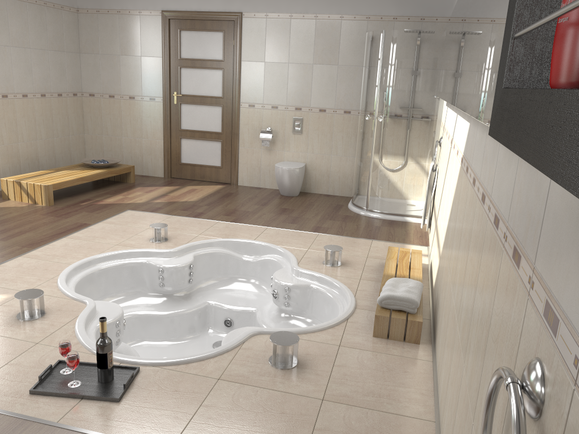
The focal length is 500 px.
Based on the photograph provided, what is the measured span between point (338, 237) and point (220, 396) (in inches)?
102

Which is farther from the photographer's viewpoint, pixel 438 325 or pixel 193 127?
pixel 193 127

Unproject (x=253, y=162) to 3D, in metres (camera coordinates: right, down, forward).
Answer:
(-0.46, -0.71, 6.49)

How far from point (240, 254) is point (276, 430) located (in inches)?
95.1

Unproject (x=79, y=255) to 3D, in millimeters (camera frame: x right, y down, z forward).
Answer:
(-1610, 292, 3842)

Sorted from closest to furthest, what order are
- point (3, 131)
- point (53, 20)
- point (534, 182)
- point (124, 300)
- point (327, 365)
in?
point (534, 182) → point (327, 365) → point (124, 300) → point (3, 131) → point (53, 20)

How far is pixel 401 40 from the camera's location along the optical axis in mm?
4896

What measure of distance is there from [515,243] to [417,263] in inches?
102

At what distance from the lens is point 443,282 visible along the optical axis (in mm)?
2727

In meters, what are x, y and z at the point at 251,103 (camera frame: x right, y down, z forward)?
(-0.47, -1.43, 6.30)

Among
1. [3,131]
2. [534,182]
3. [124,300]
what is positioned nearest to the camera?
[534,182]

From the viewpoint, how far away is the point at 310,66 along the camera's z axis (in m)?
6.02

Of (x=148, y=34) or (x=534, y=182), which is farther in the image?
(x=148, y=34)

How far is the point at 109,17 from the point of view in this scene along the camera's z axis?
6.49 meters

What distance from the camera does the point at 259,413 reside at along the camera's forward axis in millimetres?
2141

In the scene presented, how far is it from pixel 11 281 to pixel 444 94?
3102 mm

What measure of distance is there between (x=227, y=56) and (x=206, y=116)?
2.62 ft

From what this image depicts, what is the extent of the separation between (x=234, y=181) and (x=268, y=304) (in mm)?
2843

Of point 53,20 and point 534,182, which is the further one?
point 53,20

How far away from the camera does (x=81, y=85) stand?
6824 millimetres

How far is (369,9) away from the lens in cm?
570

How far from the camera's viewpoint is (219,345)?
153 inches

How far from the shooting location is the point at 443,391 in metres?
2.16
